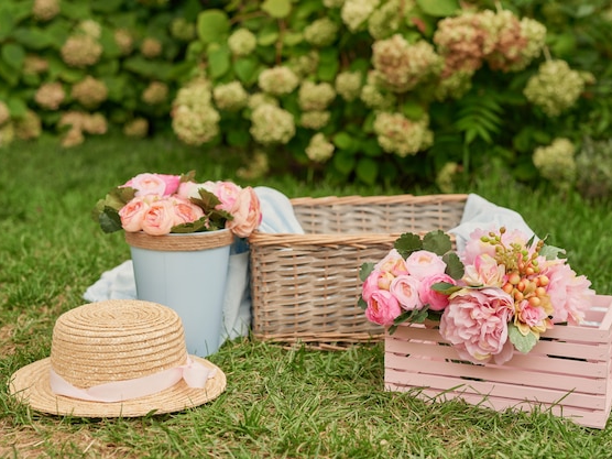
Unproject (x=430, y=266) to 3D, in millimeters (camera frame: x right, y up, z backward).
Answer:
(308, -92, -2207)

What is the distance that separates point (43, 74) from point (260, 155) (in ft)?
6.56

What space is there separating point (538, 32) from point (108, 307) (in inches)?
98.6

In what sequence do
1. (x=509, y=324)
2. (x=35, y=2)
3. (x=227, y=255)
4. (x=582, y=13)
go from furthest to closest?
(x=35, y=2)
(x=582, y=13)
(x=227, y=255)
(x=509, y=324)

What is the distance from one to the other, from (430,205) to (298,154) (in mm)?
1643

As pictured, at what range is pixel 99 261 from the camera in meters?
3.39

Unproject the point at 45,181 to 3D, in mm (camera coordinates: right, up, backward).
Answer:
(-1414, 263, -4841)

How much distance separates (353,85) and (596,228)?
4.28ft

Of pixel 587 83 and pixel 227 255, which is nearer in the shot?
pixel 227 255

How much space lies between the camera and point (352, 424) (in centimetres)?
211

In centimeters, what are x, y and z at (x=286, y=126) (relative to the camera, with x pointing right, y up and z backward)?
(-10, 51, -441)

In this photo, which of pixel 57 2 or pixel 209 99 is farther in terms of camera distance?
pixel 57 2

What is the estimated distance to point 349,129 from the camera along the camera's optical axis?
14.8ft

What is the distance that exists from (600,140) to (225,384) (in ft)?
9.80

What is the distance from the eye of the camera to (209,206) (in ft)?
8.36

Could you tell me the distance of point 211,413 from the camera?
7.03 feet

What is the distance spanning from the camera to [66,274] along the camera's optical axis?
10.6 ft

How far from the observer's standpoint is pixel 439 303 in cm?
217

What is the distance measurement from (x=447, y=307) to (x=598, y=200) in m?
2.38

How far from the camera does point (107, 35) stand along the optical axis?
6134mm

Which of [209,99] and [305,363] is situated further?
[209,99]

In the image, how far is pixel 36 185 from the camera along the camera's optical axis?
185 inches

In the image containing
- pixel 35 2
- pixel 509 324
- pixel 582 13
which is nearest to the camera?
pixel 509 324
